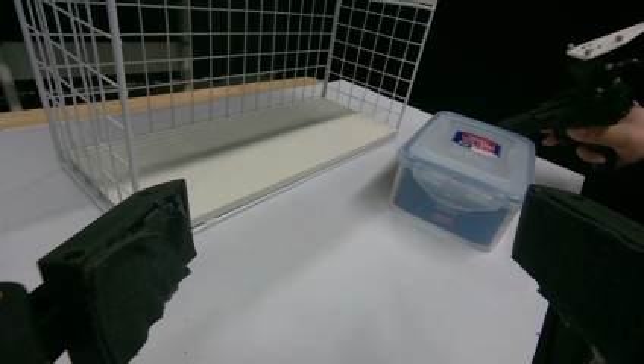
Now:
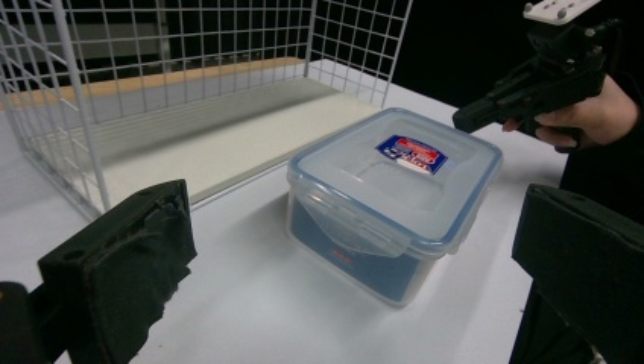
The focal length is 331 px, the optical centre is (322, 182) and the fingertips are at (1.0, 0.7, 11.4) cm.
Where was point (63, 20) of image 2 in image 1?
[121, 47]
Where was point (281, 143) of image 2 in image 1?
[301, 161]
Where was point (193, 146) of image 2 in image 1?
[218, 161]
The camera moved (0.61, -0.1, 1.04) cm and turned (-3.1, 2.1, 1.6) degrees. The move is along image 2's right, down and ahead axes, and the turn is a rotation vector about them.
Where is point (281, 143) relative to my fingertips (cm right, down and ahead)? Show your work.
Same point in image 1: (301, 161)
Lens distortion: small
With the camera's turn undone = (301, 161) rotated by (3.1, -2.1, -1.6) degrees = (288, 144)
Parallax in x = 288 - 281 = 7 px, too small to triangulate
Estimated depth ≈ 36.4 cm
Right of the camera = (x - centre x) · depth / focal length = (281 - 322) · 36.4 / 331 = -4.5 cm
Down from the camera = (y - centre y) · depth / focal length = (143 - 182) · 36.4 / 331 = -4.3 cm
Offset = (right, down, depth) - fingertips = (-4.5, -4.3, 36.4) - (1.0, 0.7, 11.4) = (-5.5, -5.0, 25.0) cm
Between the fingers? no
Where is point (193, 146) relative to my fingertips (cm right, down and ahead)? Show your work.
Same point in image 1: (218, 161)
Lens distortion: small
With the camera's turn undone = (218, 161) rotated by (3.1, -2.1, -1.6) degrees = (203, 146)
Parallax in x = 203 - 193 = 10 px
Pixels from centre = 203 - 322 = -119 px
Depth = (focal length · move right - pixels from centre · move ahead) / parallax = (331 · 0.61 - (-119) · 1.04) / 10 = (201.91 - (-123.76)) / 10 = 325.67 / 10 = 32.6 cm
Right of the camera = (x - centre x) · depth / focal length = (193 - 322) · 32.6 / 331 = -12.7 cm
Down from the camera = (y - centre y) · depth / focal length = (146 - 182) · 32.6 / 331 = -3.5 cm
Offset = (right, down, depth) - fingertips = (-12.7, -3.5, 32.6) - (1.0, 0.7, 11.4) = (-13.7, -4.2, 21.2) cm
Between the fingers? no
